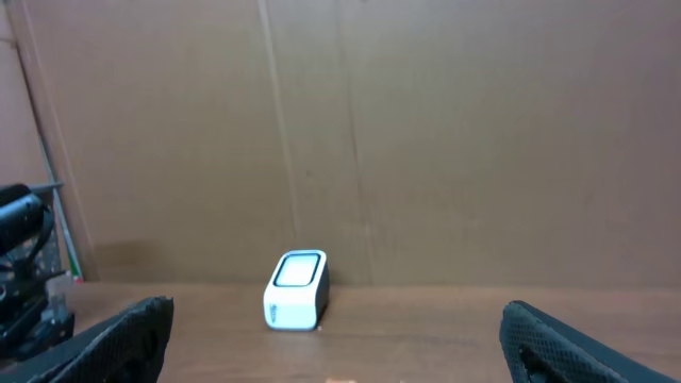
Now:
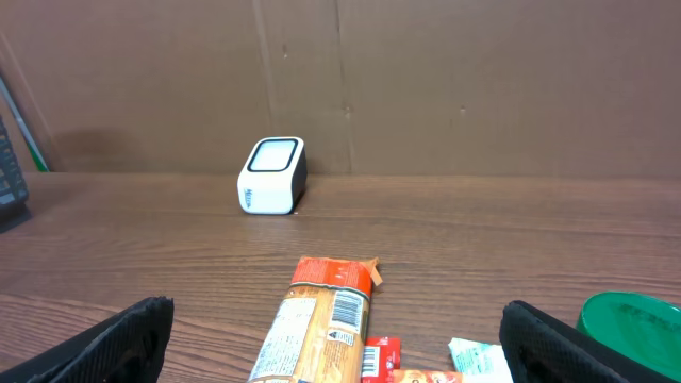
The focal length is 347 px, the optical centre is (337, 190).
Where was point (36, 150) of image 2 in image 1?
[76, 260]
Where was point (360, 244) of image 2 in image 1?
[385, 365]
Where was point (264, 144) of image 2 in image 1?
[289, 258]
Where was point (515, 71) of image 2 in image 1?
[520, 189]
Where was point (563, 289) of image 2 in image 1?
out of view
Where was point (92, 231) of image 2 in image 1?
hidden
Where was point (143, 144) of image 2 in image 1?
[174, 255]
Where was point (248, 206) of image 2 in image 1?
[273, 322]
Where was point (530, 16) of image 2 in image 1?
[525, 143]
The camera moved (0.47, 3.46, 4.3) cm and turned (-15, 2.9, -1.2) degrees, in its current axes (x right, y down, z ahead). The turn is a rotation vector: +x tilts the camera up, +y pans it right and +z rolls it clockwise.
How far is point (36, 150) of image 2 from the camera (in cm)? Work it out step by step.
Match in image 1: (76, 260)
Lens distortion: small
Without the rotation = (76, 260) rotated by (15, -2.9, 1.2) degrees = (52, 163)
Parallax in x = 52 − 36 = 16 px
Pixels from centre = 52 − 337 = -285 px
Depth = (focal length × move right − pixels from centre × move ahead) / parallax = (347 × 0.47 − (-285) × 4.3) / 16 = (163.09 − (-1225.5)) / 16 = 1388.59 / 16 = 86.8 cm
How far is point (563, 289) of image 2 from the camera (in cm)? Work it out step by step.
Match in image 1: out of view, so can't triangulate
Estimated depth ≈ 33.8 cm
